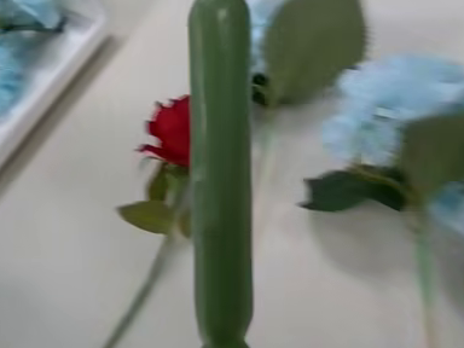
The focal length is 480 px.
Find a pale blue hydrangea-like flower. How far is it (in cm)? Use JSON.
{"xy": [373, 106], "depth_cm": 28.0}
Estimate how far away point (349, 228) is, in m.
0.379
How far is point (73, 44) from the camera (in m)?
0.727
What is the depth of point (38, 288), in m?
0.525
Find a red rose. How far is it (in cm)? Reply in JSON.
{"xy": [172, 128], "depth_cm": 44.2}
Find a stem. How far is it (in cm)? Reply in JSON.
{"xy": [424, 260], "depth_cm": 34.0}
